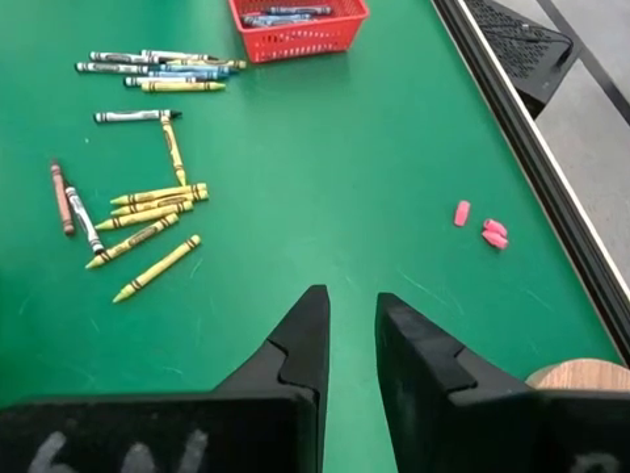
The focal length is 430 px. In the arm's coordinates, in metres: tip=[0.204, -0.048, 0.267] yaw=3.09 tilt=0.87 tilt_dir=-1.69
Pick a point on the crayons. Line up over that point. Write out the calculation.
Crayons: at (147, 206)
Going straight down, the gripper lands at: (304, 413)
Offset right in the image: about -0.156 m
Offset up in the image: about 0.182 m
Image right, in the arm's axes = (cos(yaw), sin(yaw)) = (cos(3.09), sin(3.09)) = (-0.999, 0.052)
Image up, in the arm's axes = (-sin(yaw), cos(yaw)) = (-0.052, -0.999)
Move = offset right * image right + offset up * image up = -0.156 * (-0.999, 0.052) + 0.182 * (-0.052, -0.999) = (0.146, -0.190) m
Goal = tip + move = (0.204, -0.048) + (0.146, -0.190) = (0.350, -0.238) m
Distance to move = sqrt(0.146^2 + (-0.190)^2) = 0.240 m
Lined up to begin with (within 0.02 m)? 0.240 >= 0.02, so no
